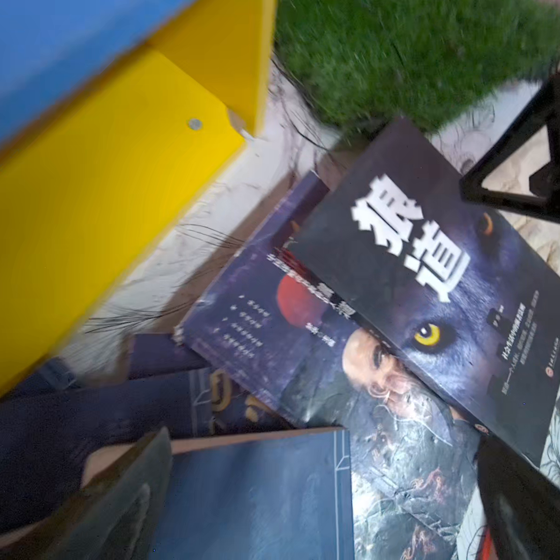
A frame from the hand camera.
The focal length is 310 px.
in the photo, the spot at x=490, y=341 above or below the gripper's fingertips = above
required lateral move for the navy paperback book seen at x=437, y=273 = right
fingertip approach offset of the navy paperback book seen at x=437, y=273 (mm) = 145
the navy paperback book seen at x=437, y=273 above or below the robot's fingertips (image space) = above
